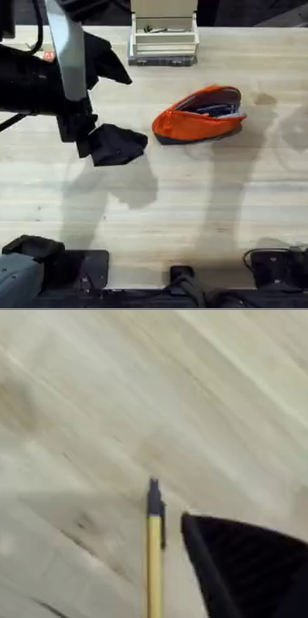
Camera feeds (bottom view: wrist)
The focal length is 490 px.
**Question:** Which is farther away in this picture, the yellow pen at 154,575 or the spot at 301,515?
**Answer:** spot at 301,515

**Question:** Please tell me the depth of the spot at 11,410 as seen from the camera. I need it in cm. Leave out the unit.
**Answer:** 40.6

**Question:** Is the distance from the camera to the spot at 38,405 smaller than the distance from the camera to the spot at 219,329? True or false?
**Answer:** True.

